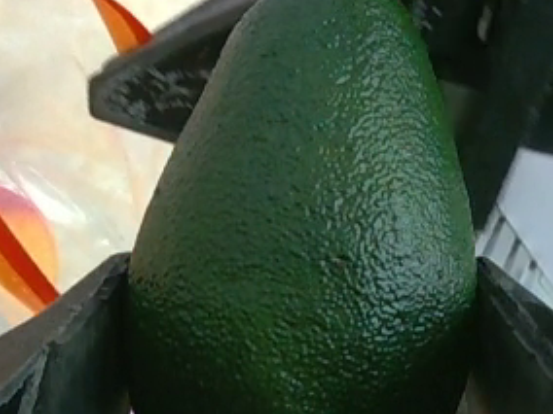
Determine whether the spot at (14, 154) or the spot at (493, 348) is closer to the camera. The spot at (493, 348).
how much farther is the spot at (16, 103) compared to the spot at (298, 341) ~329 mm.
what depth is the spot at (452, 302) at ~118 mm.
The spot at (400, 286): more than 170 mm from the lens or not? Nope.
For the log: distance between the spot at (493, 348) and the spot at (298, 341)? ~32 mm.
